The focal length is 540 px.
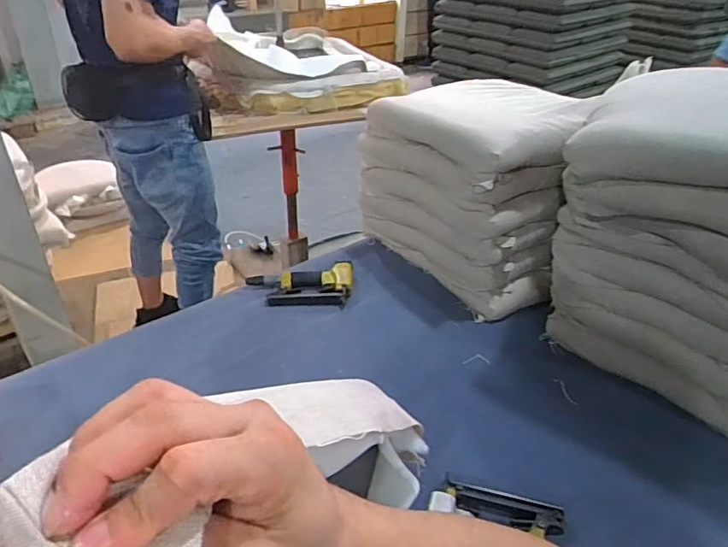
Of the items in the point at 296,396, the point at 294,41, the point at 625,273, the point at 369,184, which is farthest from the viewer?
the point at 294,41

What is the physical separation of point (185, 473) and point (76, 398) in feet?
3.06

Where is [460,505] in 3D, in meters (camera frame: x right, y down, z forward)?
(0.142, 0.343, 0.796)

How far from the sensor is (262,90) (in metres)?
1.51

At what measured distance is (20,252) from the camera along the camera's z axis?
1390mm

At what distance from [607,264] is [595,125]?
1.004 ft

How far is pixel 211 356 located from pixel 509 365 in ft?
1.97

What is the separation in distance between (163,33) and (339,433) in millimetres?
992

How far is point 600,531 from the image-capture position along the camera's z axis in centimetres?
79.3

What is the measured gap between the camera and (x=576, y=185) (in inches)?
34.61

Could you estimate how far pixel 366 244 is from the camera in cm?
145.5

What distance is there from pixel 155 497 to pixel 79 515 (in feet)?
0.10

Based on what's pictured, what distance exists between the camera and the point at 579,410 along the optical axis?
101.2 centimetres

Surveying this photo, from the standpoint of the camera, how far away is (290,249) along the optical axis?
213.4 centimetres

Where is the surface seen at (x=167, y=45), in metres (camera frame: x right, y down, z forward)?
(-0.406, -0.471, 1.111)

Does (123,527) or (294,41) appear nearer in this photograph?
(123,527)

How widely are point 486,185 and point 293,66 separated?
2.617ft

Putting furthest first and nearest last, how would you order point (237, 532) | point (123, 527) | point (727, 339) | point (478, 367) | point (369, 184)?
1. point (369, 184)
2. point (478, 367)
3. point (727, 339)
4. point (237, 532)
5. point (123, 527)

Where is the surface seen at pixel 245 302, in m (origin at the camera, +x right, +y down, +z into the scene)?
(-0.271, 0.066, 1.230)

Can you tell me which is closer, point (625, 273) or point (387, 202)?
point (625, 273)

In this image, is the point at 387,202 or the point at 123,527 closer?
the point at 123,527

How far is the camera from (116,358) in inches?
41.20

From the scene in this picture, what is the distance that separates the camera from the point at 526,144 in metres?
1.04
